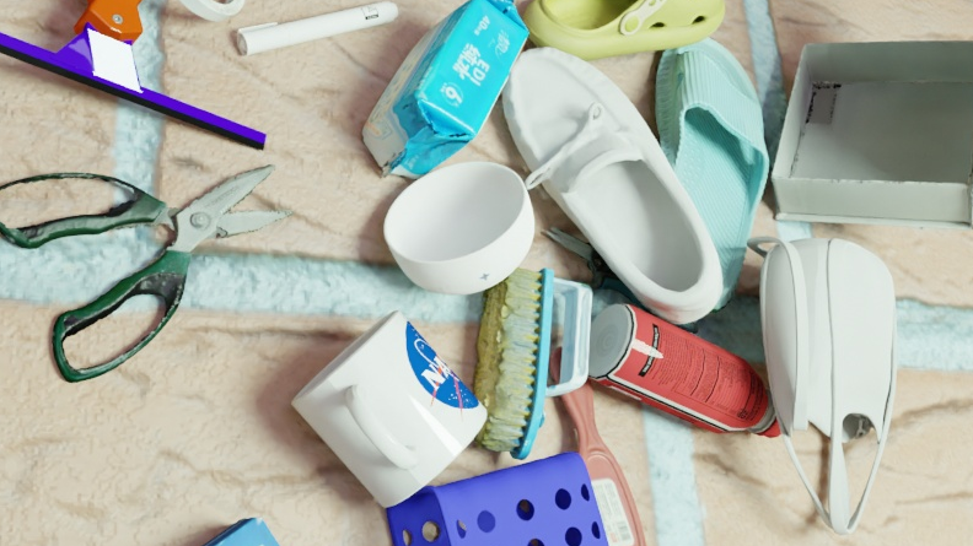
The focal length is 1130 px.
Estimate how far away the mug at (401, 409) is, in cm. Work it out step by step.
Edges: (340, 353), (443, 470)
True span ≈ 9.9 cm
Span in pixels = √((443 - 340)² + (470 - 353)²) = 156 px
Depth = focal length · true span / span in pixels = 1130 · 9.9 / 156 = 71.7 cm
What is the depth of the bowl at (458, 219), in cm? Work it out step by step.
Edges: (383, 227), (535, 227)
True span ≈ 10.8 cm
Span in pixels = 535 - 383 = 152 px
Depth = focal length · true span / span in pixels = 1130 · 10.8 / 152 = 80.3 cm
